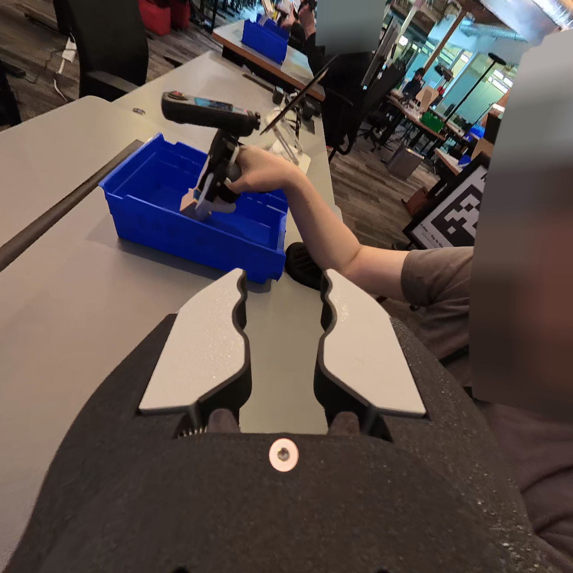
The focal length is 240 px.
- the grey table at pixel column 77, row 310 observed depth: 12 in.
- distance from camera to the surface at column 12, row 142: 17 in.
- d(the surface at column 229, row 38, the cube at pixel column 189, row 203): 67 in.
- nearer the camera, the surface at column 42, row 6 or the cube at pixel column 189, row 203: The cube at pixel column 189, row 203.
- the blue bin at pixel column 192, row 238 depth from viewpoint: 15 in.
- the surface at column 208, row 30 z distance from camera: 175 in.
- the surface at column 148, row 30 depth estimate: 126 in.
